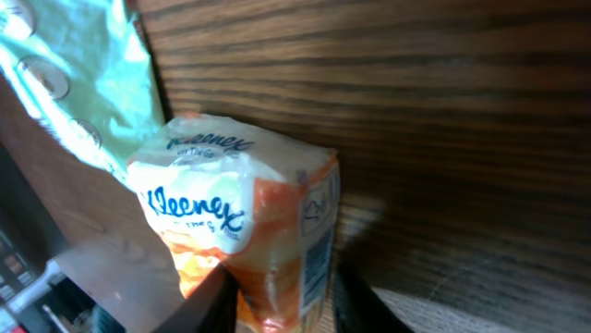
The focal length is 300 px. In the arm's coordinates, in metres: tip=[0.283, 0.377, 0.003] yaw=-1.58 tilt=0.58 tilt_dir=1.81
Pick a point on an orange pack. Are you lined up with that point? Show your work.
Orange pack: pixel (235, 184)
Where the gripper would land: (292, 275)
Error right in the image ≈ -0.008 m
Error up in the image ≈ 0.039 m
Image right, in the arm's axes = (cos(yaw), sin(yaw)) = (cos(-1.58), sin(-1.58)) = (-0.009, -1.000)
Image up, in the arm's axes = (-sin(yaw), cos(yaw)) = (1.000, -0.009)
Move = error right × image right + error up × image up = -0.008 × (-0.009, -1.000) + 0.039 × (1.000, -0.009) = (0.039, 0.008) m
Goal = tip + move = (0.283, 0.377) + (0.039, 0.008) = (0.322, 0.385) m
Distance to move = √(0.039² + 0.008²) = 0.040 m
Lined up (within 0.02 m)? 0.040 ≥ 0.02, so no
